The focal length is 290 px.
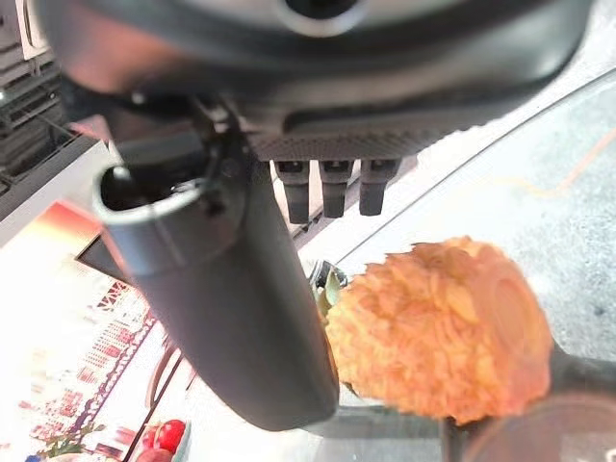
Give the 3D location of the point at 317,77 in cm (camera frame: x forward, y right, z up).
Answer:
(5.0, 0.2, 2.8)

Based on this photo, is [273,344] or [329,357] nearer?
[273,344]

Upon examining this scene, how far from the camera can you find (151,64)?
0.048m

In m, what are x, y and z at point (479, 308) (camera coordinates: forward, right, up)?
(0.124, 0.074, -0.029)

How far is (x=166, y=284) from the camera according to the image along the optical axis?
2.43 inches

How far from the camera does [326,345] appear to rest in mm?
100

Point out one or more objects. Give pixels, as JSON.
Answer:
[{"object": "pineapple", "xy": [437, 333]}]

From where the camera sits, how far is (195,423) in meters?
0.570

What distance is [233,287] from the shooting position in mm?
65

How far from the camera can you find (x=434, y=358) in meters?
0.126

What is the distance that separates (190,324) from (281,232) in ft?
0.102

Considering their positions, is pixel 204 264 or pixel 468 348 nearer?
pixel 204 264

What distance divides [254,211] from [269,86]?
2.4cm

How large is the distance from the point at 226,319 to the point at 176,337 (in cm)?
1.7

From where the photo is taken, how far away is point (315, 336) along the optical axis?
92 millimetres

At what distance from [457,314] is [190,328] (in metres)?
0.108

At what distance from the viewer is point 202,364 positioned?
3.11 inches

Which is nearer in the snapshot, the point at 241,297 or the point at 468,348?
the point at 241,297
